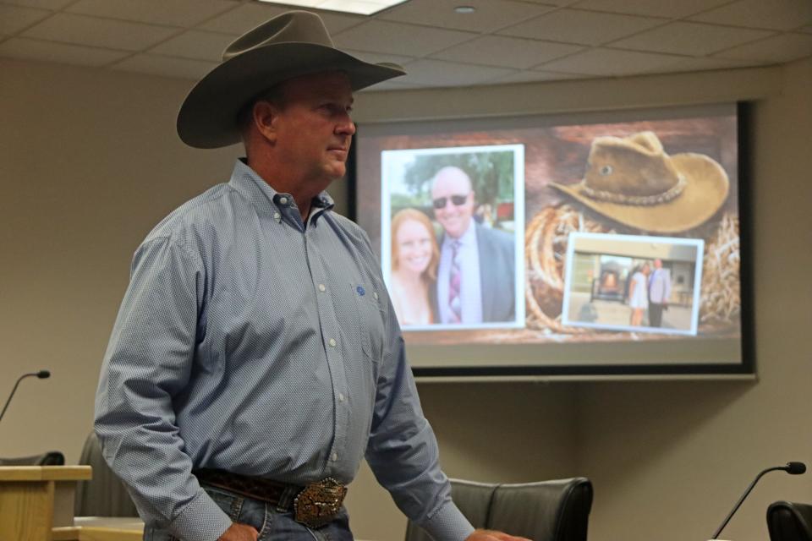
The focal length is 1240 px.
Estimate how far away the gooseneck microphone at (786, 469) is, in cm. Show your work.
Edges: (708, 540), (803, 462)
Physical size across the line of sight: about 36.2 cm
Apparent size = sqrt((803 - 708)^2 + (540 - 462)^2) = 123 px
Depth = focal length * physical size / apparent size = 1240 * 36.2 / 123 = 364.9 cm
